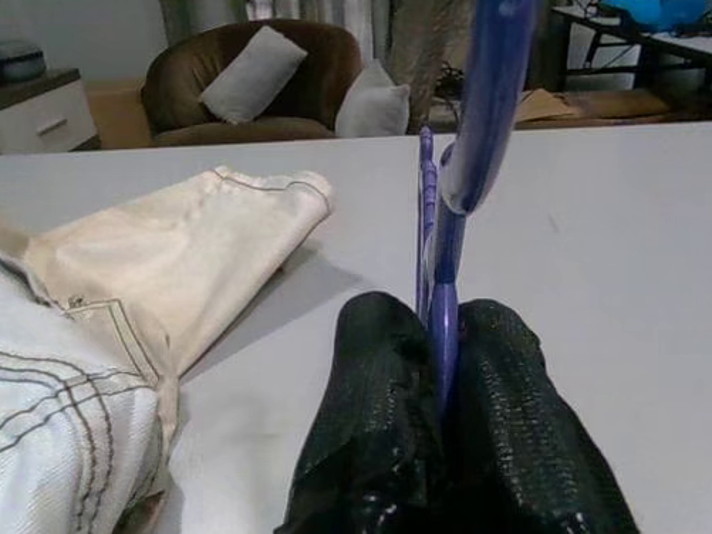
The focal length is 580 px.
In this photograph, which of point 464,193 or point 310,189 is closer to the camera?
point 464,193

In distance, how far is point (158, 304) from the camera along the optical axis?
0.321 m

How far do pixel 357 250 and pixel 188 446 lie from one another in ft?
0.621

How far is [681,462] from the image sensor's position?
0.761 ft

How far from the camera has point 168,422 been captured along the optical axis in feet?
0.825

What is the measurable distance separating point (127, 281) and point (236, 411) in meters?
0.118

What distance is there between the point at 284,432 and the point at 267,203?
7.06 inches

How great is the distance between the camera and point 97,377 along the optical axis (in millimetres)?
176

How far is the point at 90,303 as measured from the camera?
323 millimetres

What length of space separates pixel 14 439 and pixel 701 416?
0.267 metres

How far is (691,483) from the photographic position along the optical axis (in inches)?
8.76

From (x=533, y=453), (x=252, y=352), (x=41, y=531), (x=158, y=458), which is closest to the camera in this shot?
(x=533, y=453)

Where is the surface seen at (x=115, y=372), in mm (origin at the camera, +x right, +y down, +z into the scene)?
(-74, 33, 182)

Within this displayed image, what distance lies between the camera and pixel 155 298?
32.5 cm

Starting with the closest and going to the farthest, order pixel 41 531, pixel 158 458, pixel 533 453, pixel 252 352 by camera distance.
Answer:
pixel 533 453 < pixel 41 531 < pixel 158 458 < pixel 252 352

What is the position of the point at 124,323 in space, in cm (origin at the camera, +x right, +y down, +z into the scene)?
(-12.1, 3.0, 30.6)

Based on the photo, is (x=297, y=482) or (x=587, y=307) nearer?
(x=297, y=482)

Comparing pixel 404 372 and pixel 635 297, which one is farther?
pixel 635 297

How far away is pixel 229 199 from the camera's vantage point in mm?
402

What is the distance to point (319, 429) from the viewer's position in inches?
2.72

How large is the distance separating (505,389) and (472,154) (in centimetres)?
2.9

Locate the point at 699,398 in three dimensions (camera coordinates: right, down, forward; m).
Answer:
(0.163, 0.063, 0.263)

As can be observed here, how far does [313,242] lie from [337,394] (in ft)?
1.148
